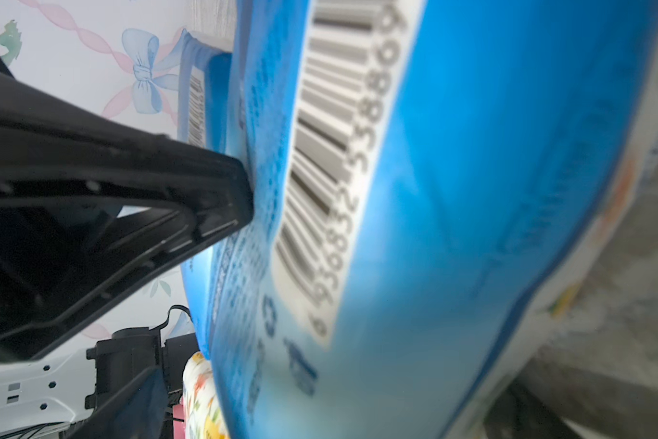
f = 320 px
1. Robot, how far are your fingertips from the blue pack @ (468, 69)?
8.7 centimetres.
